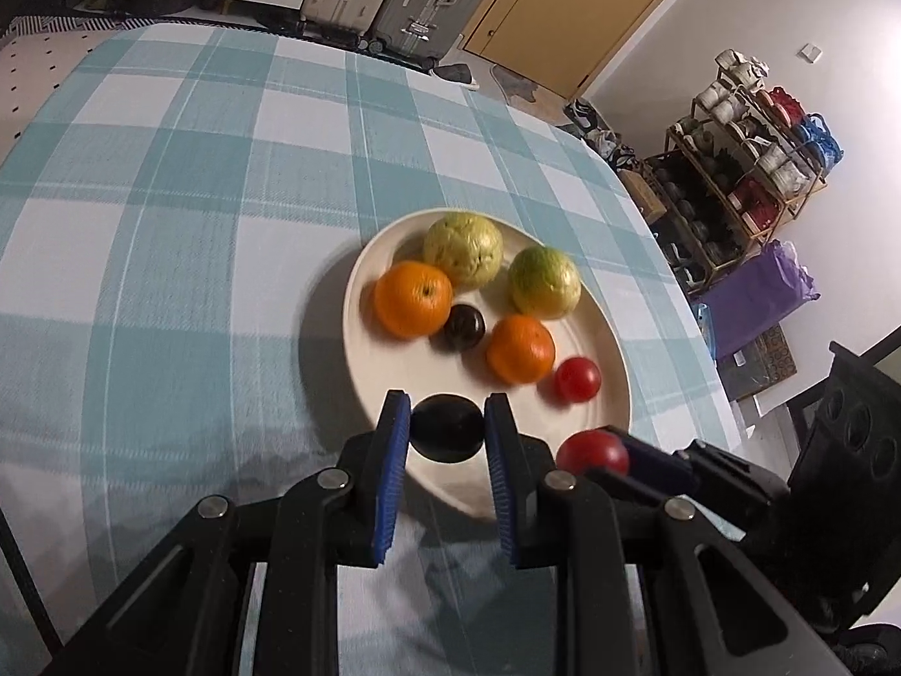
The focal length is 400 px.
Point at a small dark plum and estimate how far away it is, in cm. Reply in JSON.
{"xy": [447, 431], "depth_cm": 12.4}
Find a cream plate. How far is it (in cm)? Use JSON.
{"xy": [386, 374], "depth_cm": 21.9}
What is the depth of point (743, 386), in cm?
147.3
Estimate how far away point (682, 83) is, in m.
1.887
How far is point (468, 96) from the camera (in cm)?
49.5
